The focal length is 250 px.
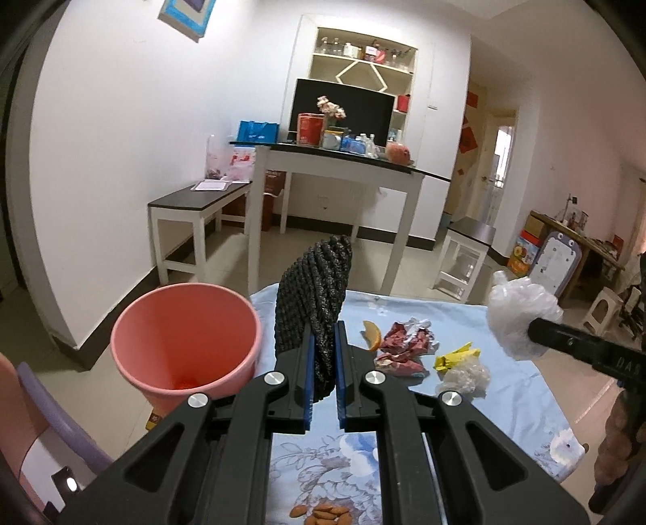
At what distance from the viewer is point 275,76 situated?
1.57m

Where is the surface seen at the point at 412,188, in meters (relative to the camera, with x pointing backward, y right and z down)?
(-0.886, 0.340, -0.298)

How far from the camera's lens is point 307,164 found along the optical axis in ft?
2.79

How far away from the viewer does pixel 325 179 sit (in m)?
2.01

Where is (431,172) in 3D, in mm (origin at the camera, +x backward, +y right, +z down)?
(-1959, 955, -835)

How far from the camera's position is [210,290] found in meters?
0.39

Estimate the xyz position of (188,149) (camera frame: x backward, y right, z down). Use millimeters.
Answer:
(-1195, -802, -690)

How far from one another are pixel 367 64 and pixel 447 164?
1136 mm

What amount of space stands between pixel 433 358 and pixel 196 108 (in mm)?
1623

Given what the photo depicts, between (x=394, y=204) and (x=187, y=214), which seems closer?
(x=187, y=214)

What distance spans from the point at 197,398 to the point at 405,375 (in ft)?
1.02

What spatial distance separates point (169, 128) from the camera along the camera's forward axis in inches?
36.93

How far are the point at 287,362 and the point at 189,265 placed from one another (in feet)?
4.02

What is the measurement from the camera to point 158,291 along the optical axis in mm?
346

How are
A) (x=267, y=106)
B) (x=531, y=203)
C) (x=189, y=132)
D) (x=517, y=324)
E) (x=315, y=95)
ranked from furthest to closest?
(x=531, y=203) → (x=267, y=106) → (x=315, y=95) → (x=189, y=132) → (x=517, y=324)

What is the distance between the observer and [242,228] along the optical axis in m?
1.98

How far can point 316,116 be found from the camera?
4.873 feet

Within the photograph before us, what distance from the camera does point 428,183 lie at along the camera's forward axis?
201.2cm

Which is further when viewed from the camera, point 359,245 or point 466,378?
point 359,245

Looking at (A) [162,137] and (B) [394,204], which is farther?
(B) [394,204]

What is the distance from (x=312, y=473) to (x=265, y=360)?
0.17m

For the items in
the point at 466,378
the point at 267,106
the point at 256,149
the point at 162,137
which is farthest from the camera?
the point at 267,106

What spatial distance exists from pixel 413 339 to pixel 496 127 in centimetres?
382.2
